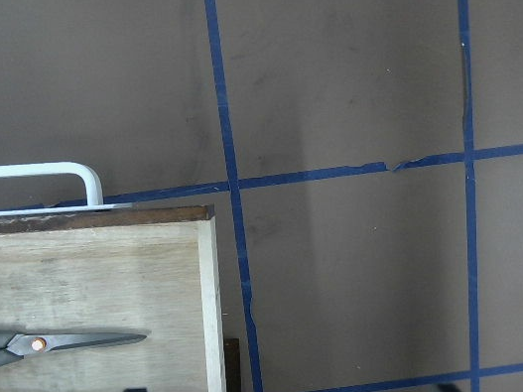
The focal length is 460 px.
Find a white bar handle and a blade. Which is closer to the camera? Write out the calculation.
White bar handle: pixel (88, 176), depth ≈ 30.9 cm
Blade: pixel (25, 344), depth ≈ 34.6 cm
Comparison: 30.9 < 34.6
Closer to the camera: white bar handle
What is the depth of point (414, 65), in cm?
44.4
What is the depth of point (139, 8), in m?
0.426
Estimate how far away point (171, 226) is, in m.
0.288
